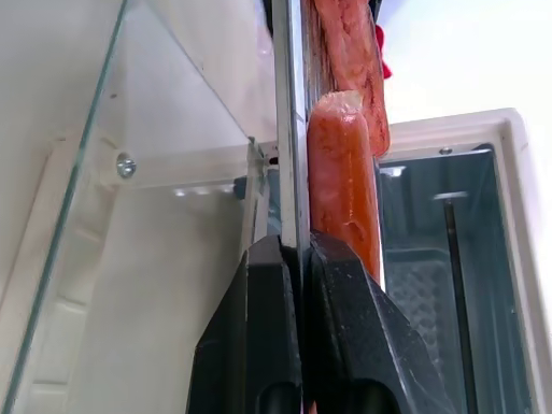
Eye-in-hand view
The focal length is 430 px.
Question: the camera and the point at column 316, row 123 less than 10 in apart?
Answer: Yes

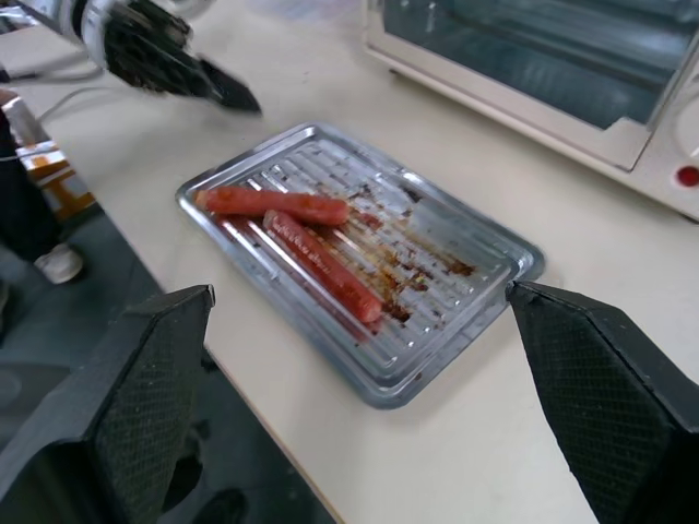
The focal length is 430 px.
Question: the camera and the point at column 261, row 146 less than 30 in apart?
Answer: Yes

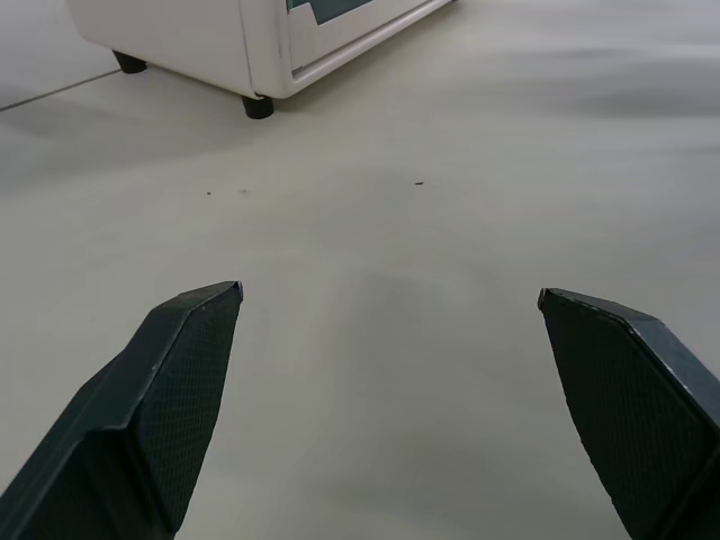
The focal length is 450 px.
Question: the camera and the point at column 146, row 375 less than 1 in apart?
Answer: No

